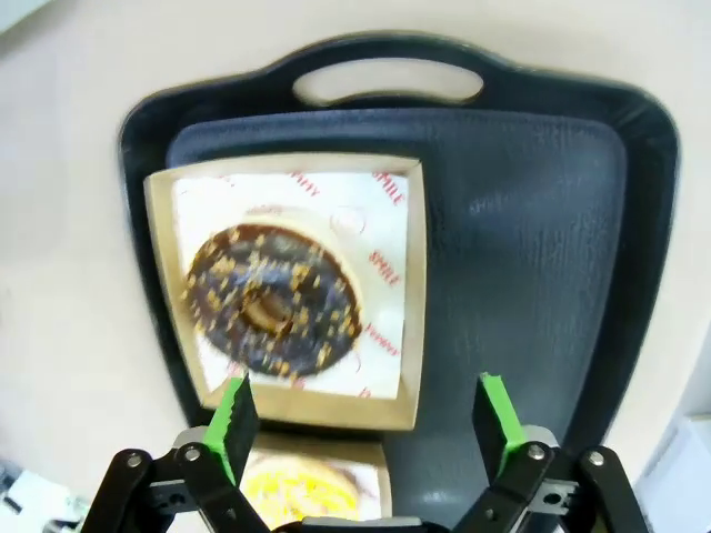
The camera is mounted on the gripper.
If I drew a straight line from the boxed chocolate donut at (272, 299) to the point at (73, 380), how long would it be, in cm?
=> About 27.3 centimeters.
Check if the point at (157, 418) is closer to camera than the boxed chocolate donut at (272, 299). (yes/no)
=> no
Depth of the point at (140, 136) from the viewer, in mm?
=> About 182 millimeters.
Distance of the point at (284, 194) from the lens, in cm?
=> Roughly 17.0 centimeters from the viewpoint.
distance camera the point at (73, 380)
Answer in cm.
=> About 30.5 centimeters.
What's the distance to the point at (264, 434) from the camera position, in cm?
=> Depth: 26.5 centimeters.
